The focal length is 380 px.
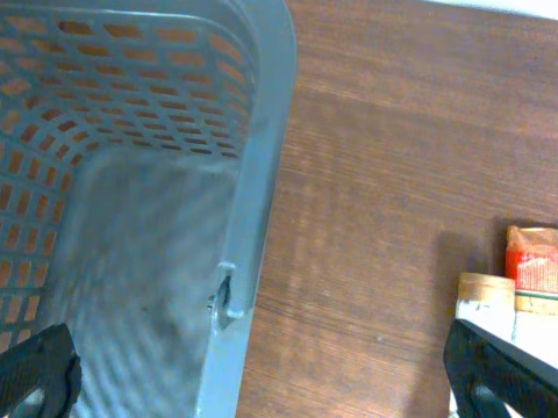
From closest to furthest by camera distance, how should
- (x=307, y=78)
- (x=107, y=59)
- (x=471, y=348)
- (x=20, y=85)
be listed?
(x=471, y=348)
(x=107, y=59)
(x=20, y=85)
(x=307, y=78)

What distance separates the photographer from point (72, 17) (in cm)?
22.0

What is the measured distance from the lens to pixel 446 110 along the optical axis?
17.63 inches

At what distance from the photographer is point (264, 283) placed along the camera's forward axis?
42.7 centimetres

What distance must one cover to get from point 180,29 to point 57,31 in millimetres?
89

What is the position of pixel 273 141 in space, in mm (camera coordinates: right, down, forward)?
(-2, -27, 152)

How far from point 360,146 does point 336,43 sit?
14.1cm

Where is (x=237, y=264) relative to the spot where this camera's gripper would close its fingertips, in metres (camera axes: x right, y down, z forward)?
(-0.011, -0.013, 0.046)

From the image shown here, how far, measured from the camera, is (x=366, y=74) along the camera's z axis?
467mm

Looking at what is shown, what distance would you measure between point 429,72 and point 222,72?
30.9 centimetres

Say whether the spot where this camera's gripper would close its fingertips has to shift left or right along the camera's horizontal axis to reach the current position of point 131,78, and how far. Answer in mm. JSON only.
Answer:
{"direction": "left", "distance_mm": 106}

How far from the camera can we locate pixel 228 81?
26.3cm

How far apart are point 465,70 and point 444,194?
0.510 ft

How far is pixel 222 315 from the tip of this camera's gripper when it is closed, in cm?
4.6

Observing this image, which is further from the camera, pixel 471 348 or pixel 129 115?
pixel 129 115

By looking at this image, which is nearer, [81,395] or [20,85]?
[20,85]

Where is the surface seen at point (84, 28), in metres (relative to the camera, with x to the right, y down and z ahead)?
(-0.127, -0.118, 0.238)

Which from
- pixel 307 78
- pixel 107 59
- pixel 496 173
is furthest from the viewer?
pixel 307 78

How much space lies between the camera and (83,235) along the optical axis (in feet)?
1.353

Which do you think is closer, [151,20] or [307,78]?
[151,20]

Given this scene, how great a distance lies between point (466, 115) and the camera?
44.5 cm

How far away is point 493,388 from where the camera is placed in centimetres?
7.7

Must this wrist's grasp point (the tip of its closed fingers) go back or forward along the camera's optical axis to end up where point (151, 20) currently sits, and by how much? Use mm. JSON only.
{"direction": "forward", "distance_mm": 118}

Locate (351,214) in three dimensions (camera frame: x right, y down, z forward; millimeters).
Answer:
(82, 6, 434)

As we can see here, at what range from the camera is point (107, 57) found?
257 millimetres

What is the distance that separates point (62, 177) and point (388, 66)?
0.402m

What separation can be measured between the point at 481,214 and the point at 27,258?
0.482 metres
